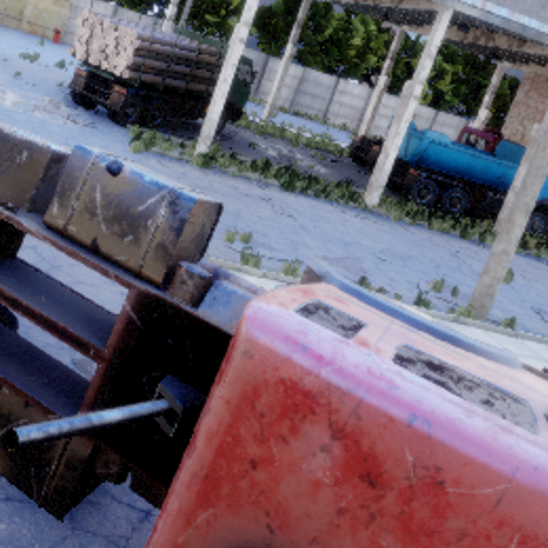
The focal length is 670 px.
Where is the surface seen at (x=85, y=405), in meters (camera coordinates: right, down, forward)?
(-1.66, 1.09, 6.02)

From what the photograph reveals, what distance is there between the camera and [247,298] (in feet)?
19.5

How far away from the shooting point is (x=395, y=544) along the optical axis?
131 inches

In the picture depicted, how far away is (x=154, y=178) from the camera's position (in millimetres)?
6078

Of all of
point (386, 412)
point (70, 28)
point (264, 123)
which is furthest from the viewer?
point (70, 28)

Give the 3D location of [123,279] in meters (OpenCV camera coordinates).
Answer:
(-1.33, 0.02, 5.89)

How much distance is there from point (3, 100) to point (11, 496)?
17.7 metres

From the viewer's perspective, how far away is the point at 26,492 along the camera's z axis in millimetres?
6432

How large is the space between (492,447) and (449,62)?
195 feet

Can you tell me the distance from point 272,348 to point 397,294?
42.5 ft

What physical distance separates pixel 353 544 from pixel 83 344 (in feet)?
11.1

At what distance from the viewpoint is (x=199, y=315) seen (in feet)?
19.3

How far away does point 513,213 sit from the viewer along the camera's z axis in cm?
1657

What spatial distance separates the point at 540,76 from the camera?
38.9 meters

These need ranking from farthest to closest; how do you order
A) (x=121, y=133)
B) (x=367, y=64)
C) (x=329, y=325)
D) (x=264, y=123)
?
(x=367, y=64), (x=264, y=123), (x=121, y=133), (x=329, y=325)

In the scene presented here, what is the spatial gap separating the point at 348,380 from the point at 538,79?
1580 inches

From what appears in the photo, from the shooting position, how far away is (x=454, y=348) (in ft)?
15.9

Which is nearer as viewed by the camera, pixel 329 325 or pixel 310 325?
pixel 310 325

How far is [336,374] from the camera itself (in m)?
3.35

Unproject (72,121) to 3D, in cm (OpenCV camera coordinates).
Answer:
(-679, -514, 2150)

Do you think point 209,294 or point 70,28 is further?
point 70,28

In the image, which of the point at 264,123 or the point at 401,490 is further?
the point at 264,123

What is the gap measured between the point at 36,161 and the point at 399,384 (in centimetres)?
462
